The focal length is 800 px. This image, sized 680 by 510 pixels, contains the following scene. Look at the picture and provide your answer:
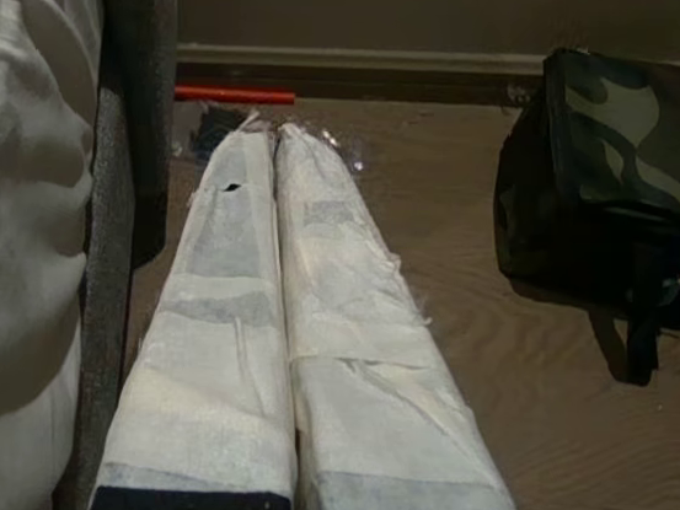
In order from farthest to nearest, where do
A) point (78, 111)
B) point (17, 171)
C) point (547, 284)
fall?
point (547, 284), point (78, 111), point (17, 171)

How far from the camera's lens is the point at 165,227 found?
89.3 cm

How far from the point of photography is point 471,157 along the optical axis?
3.326 feet

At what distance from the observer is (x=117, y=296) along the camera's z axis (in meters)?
0.61

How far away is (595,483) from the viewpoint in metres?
0.83

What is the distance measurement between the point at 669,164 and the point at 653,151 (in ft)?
0.06

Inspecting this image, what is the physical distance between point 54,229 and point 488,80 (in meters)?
0.74

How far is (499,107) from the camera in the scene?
105.7 centimetres

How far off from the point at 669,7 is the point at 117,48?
663 millimetres

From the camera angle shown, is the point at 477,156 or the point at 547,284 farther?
the point at 477,156

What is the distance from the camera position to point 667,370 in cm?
90.1

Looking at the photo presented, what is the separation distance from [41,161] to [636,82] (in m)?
0.66

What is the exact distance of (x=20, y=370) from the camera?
339 mm

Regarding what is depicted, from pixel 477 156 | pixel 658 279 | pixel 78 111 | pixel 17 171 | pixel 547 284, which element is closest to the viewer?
pixel 17 171

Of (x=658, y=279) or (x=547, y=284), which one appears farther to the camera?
(x=547, y=284)

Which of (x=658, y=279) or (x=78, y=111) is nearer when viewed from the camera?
(x=78, y=111)

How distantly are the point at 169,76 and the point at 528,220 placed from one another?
411 millimetres

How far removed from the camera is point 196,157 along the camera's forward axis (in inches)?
37.56

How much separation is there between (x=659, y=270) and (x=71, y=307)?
605 mm

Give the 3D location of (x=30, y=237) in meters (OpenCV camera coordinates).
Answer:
(-0.146, -0.007, 0.356)

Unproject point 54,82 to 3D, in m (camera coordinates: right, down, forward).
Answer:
(-0.149, -0.090, 0.393)

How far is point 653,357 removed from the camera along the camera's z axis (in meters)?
0.89

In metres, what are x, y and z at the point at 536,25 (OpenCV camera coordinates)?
(0.224, -0.270, 0.968)
